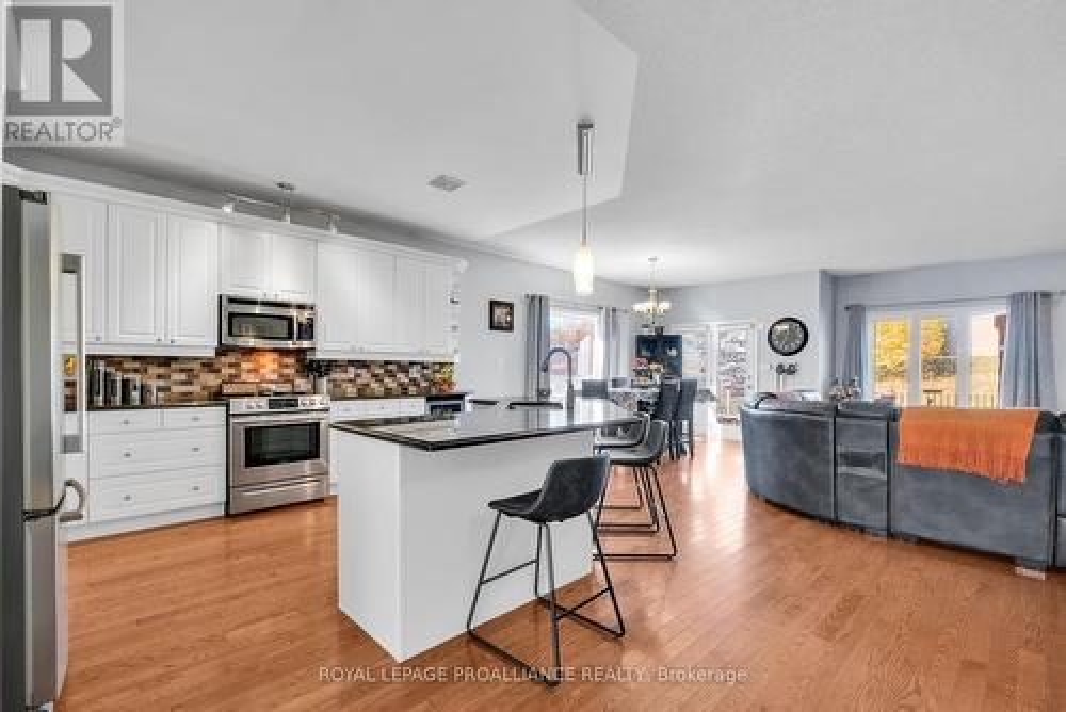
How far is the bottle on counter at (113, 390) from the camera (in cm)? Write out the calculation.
Endpoints: (114, 369), (113, 407)
True span ≈ 27.7 cm
Span in the image = √((114 − 113)² + (407 − 369)²) = 38 px
Focal length ≈ 500 px
Distance = focal length × true span ÷ span in the image = 500 × 27.7 ÷ 38 = 364.5 cm
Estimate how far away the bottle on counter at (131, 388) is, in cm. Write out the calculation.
Endpoints: (131, 374), (131, 406)
True span ≈ 23.8 cm
Span in the image = 406 − 374 = 32 px
Distance = focal length × true span ÷ span in the image = 500 × 23.8 ÷ 32 = 371.9 cm
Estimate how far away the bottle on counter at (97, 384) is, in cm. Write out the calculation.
Endpoints: (98, 360), (97, 408)
True span ≈ 34.0 cm
Span in the image = √((98 − 97)² + (408 − 360)²) = 48 px
Distance = focal length × true span ÷ span in the image = 500 × 34.0 ÷ 48 = 354.2 cm
